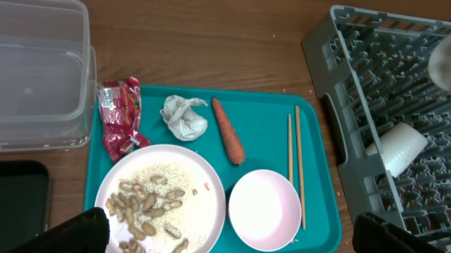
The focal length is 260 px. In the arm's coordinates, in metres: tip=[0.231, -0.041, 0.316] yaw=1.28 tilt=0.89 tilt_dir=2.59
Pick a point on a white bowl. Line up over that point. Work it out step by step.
White bowl: pixel (265, 208)
Where the gripper would land: (164, 233)
Offset right in the image ≈ 0.160 m
Offset up in the image ≈ 0.042 m
Image right, in the arm's axes = (cos(yaw), sin(yaw)) = (cos(1.28), sin(1.28)) = (0.287, 0.958)
Image up, in the arm's axes = (-sin(yaw), cos(yaw)) = (-0.958, 0.287)
Move = offset right × image right + offset up × image up = 0.160 × (0.287, 0.958) + 0.042 × (-0.958, 0.287) = (0.006, 0.165) m
New position = tip + move = (0.231, -0.041) + (0.006, 0.165) = (0.237, 0.124) m
Length of the move = √(0.006² + 0.165²) = 0.165 m
Lined up already (within 0.02 m)? 0.165 ≥ 0.02, so no
